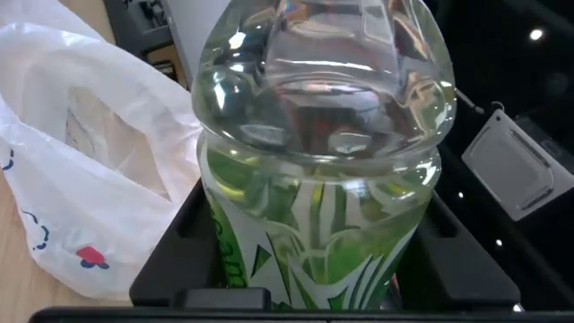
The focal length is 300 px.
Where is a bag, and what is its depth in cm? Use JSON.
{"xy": [100, 128], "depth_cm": 36.2}
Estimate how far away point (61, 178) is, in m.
0.188
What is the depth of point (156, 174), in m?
0.449
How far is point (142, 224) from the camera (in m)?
0.226
